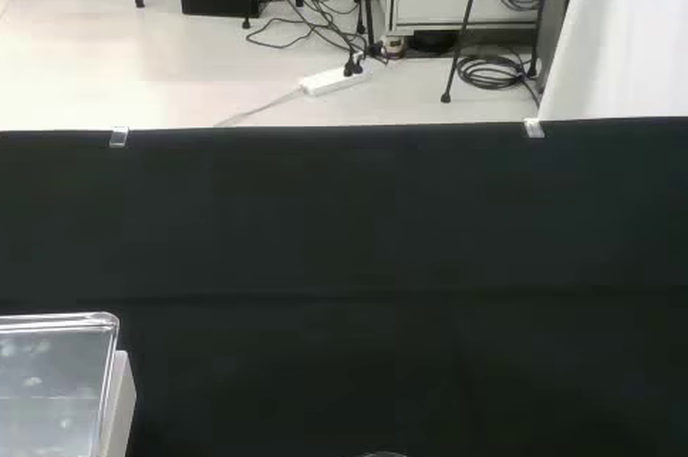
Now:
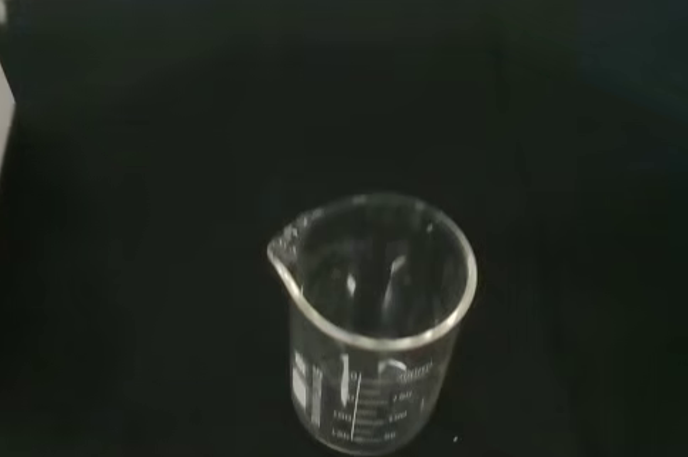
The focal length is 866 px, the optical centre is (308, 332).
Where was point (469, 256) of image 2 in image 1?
out of view
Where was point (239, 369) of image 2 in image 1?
out of view
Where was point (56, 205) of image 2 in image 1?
out of view
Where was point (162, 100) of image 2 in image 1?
[235, 392]
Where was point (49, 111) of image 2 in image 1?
[159, 401]
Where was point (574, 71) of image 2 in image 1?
[514, 371]
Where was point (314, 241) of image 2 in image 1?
out of view
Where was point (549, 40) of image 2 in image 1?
[496, 350]
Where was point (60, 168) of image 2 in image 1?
[167, 439]
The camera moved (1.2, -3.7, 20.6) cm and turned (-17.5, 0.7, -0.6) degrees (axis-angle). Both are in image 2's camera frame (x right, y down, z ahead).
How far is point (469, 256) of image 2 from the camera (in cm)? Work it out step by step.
Same point in image 1: out of view, so can't triangulate
Depth by eye ≈ 30.5 cm
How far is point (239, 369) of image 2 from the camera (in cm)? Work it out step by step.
Same point in image 1: out of view, so can't triangulate
Depth by eye ≈ 38.8 cm
